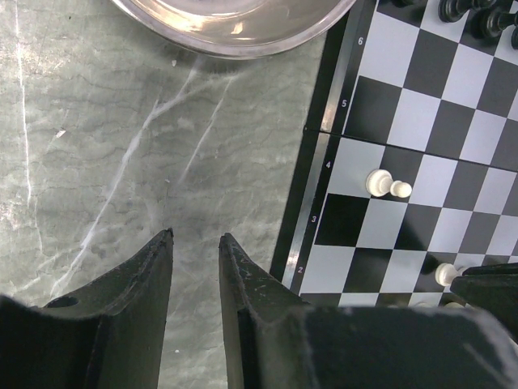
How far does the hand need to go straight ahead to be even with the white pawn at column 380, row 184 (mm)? 52 mm
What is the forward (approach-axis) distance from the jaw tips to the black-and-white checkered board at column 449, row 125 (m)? 0.090 m
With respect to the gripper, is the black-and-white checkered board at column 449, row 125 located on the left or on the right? right
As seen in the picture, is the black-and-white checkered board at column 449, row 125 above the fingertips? yes
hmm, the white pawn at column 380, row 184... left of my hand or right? right
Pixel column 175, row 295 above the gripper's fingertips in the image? no
